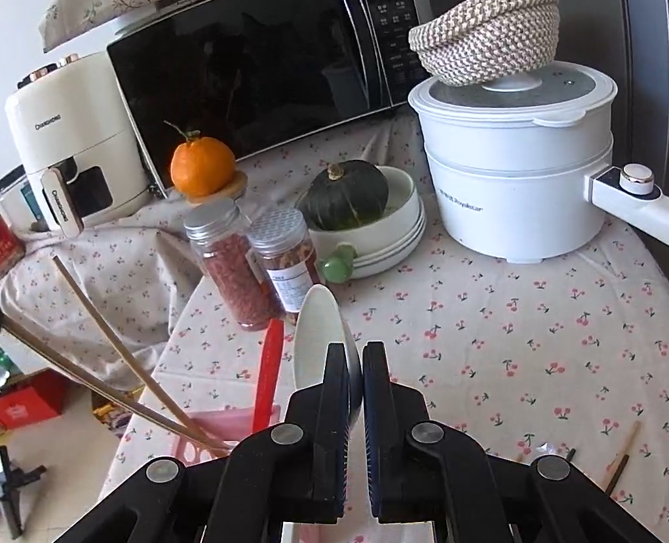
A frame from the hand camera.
- lens-to-surface at [139, 51] distance: 44.2 cm
- the surface at [401, 157] behind the pink holder at [223, 431] (depth): 40.4 cm
- depth reading for the red utensil at [268, 368]: 23.2 cm
- the surface at [230, 29] camera range: 46.3 cm
- the bowl at [374, 236] distance from viewpoint: 42.4 cm
